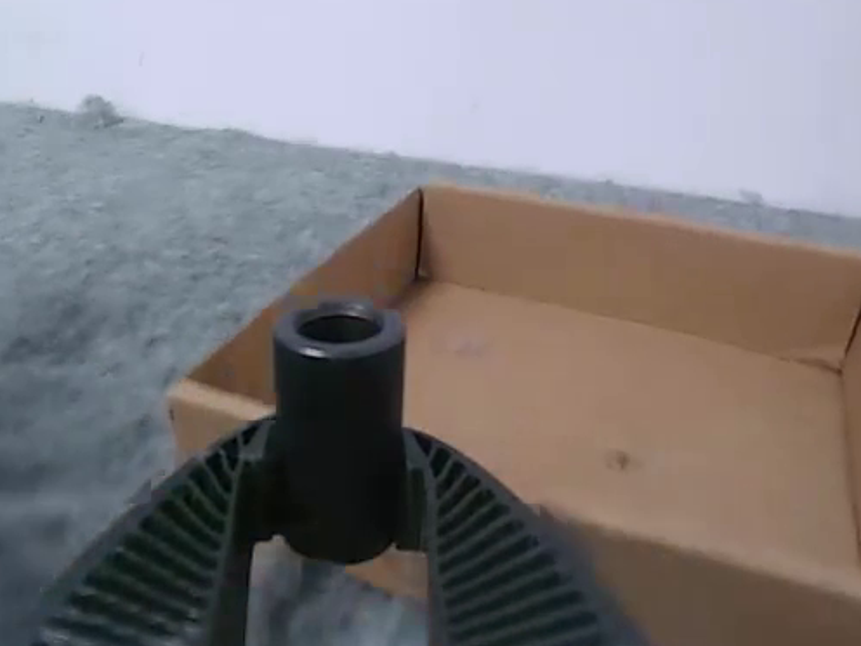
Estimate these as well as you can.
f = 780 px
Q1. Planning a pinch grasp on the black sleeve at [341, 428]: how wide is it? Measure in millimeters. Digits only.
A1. 20

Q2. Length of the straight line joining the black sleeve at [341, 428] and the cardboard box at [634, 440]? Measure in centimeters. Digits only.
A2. 16.7

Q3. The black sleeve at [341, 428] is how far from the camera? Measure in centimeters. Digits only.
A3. 11.3

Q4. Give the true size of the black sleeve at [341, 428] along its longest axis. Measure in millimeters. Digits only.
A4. 41

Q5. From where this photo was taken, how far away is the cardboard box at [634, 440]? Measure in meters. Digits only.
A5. 0.254

